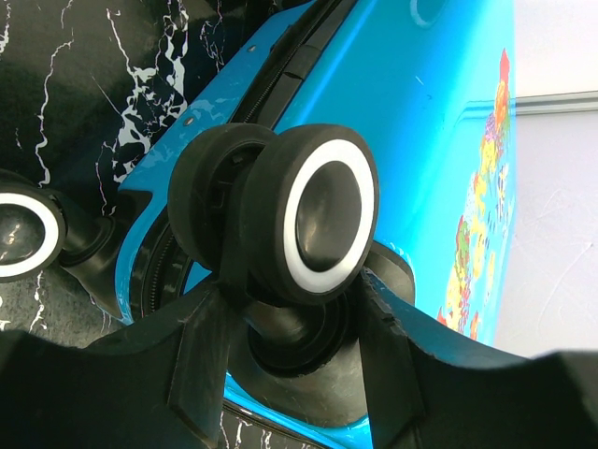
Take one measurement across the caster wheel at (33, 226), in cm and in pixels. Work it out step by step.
Real size ≈ 4.8 cm
Edge pixels: (33, 187), (33, 273)
Size in pixels = 273 - 187 = 86 px
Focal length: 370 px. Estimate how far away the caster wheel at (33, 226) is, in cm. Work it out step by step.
Distance from the camera = focal length * real size / size in pixels = 370 * 4.8 / 86 = 20.7 cm
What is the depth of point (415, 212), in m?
0.172
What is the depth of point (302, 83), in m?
0.224
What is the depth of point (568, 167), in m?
0.661
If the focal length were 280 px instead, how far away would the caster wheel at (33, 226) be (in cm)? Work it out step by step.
Distance from the camera = focal length * real size / size in pixels = 280 * 4.8 / 86 = 15.6 cm
